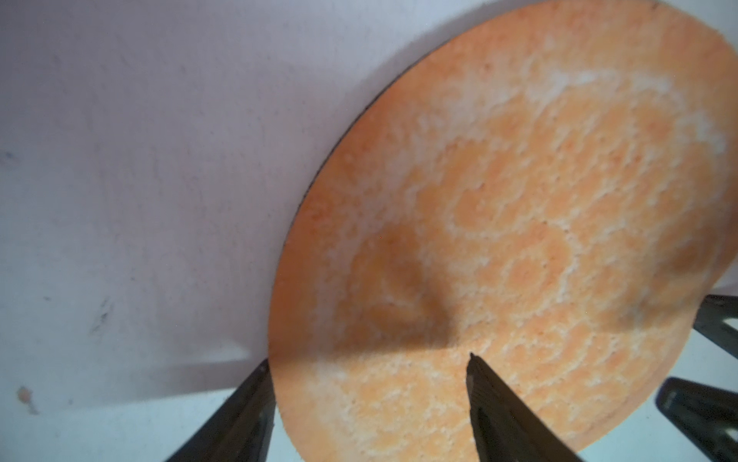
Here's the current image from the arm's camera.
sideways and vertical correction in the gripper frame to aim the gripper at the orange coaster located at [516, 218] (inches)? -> Move 2.0 in right and 2.0 in up.
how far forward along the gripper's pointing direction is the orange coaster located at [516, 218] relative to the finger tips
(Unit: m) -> Still 0.016 m.
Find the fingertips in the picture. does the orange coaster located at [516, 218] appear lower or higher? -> In the picture, the orange coaster located at [516, 218] appears higher than the fingertips.
